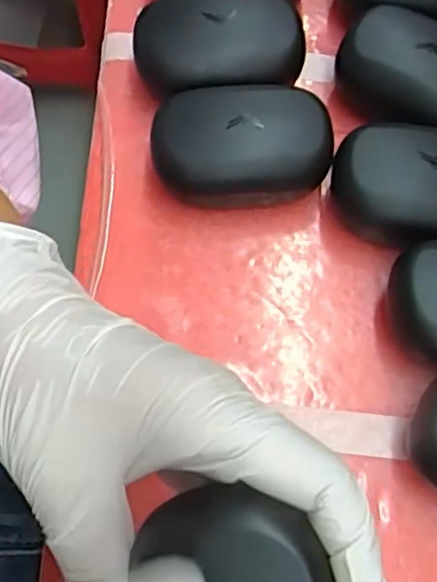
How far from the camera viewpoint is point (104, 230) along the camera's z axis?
1.040 ft

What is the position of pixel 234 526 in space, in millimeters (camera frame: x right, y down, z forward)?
(4, 62, 155)

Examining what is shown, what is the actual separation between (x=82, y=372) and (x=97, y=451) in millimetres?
22

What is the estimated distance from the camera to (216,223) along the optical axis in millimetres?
315

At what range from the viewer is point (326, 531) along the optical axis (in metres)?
0.157

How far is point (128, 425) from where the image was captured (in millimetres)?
164

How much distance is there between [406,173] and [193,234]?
10.5 centimetres

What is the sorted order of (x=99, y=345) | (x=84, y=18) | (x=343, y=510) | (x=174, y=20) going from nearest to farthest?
(x=343, y=510) < (x=99, y=345) < (x=174, y=20) < (x=84, y=18)

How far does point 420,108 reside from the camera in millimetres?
317

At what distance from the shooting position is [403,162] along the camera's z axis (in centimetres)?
29.2

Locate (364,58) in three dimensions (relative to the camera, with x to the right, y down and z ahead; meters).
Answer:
(0.073, -0.114, 0.321)

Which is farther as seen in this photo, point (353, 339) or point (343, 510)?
point (353, 339)

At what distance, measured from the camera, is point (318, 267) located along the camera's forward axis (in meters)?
0.304

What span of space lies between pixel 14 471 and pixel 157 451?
42mm

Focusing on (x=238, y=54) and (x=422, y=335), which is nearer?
(x=422, y=335)

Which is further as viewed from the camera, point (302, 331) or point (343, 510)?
point (302, 331)

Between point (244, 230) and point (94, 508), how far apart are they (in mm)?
182

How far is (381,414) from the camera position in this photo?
27.1 cm

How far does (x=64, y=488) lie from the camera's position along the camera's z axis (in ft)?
0.536

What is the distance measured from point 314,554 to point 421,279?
14.7 cm

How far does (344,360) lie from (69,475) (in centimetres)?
15.7

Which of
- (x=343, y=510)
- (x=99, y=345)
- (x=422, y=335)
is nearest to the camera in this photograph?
(x=343, y=510)

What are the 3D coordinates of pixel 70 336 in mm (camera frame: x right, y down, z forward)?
(-43, 14, 178)
